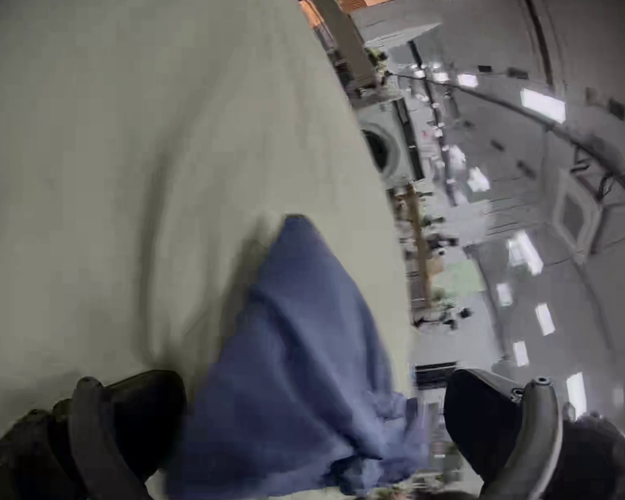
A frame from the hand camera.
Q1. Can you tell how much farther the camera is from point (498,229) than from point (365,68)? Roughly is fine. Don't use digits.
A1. four hundred sixty-eight centimetres

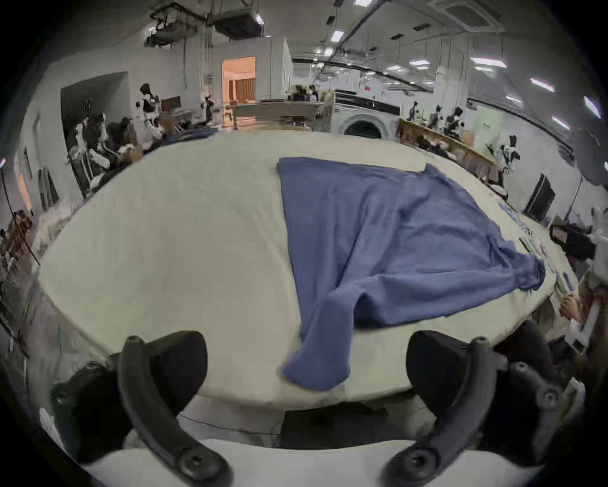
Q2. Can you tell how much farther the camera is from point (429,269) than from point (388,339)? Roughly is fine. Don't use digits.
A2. five centimetres

